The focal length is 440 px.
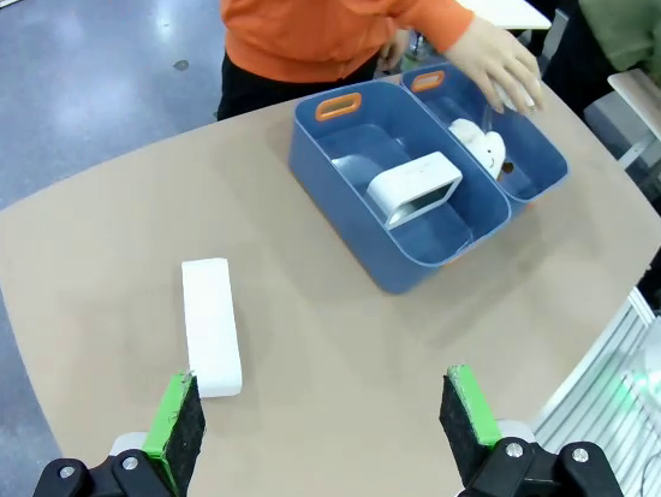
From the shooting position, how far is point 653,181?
7.771ft

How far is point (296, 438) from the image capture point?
0.43 metres

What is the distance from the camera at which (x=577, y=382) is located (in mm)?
726

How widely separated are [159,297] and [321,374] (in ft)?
0.67

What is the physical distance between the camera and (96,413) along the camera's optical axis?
388mm

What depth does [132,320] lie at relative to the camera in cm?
44.8

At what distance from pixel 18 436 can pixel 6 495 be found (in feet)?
0.66

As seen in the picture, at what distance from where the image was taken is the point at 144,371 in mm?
425

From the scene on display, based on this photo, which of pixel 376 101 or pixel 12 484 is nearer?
pixel 376 101

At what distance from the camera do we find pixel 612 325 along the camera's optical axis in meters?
0.82

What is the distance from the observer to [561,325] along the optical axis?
1.954 feet

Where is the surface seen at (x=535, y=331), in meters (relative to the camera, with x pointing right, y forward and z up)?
(0.297, 0.576, -0.118)

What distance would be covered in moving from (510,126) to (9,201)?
171.5 centimetres

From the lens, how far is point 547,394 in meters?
0.53

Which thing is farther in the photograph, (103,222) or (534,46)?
(534,46)

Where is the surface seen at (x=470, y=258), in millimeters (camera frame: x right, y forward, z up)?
(203, 610, -13)

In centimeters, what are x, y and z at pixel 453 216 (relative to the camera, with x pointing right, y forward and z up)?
(18.4, 63.4, 4.9)

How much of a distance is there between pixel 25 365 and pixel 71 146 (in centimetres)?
151.6

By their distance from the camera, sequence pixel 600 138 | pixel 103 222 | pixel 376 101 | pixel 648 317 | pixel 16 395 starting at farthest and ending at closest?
pixel 600 138 > pixel 16 395 > pixel 648 317 > pixel 376 101 > pixel 103 222

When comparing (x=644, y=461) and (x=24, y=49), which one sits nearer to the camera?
(x=644, y=461)

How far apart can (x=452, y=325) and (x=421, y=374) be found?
0.09 meters

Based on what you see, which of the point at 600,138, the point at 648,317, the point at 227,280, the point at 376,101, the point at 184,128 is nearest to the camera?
the point at 227,280

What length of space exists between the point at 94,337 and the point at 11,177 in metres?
1.50
